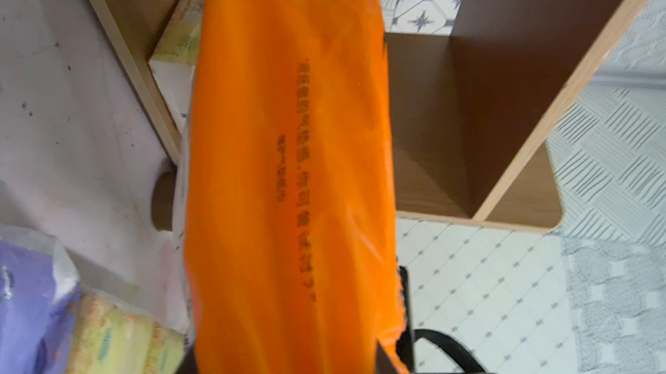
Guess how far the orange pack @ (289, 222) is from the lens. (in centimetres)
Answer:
The orange pack @ (289, 222) lies at roughly 8.6 cm from the camera.
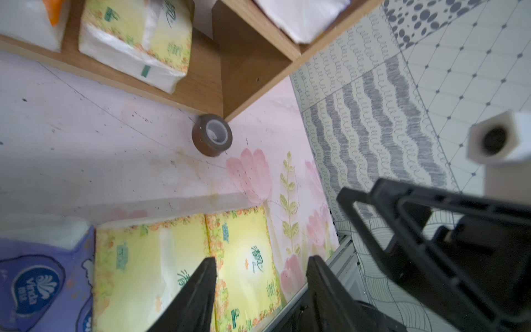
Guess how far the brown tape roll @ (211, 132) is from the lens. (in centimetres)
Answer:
The brown tape roll @ (211, 132) lies at roughly 27.7 cm from the camera.
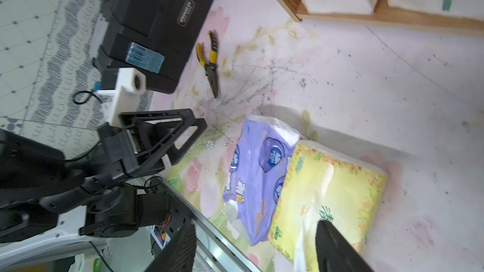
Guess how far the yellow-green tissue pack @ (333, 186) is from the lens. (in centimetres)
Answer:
The yellow-green tissue pack @ (333, 186) lies at roughly 20.3 cm from the camera.
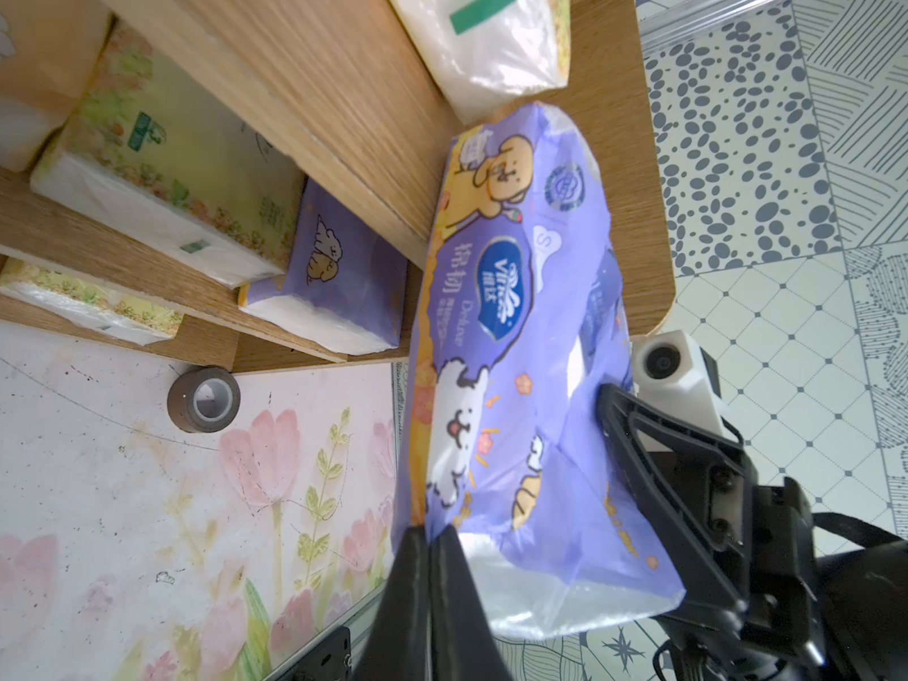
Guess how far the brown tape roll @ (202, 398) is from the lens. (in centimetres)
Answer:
The brown tape roll @ (202, 398) lies at roughly 35.5 cm from the camera.
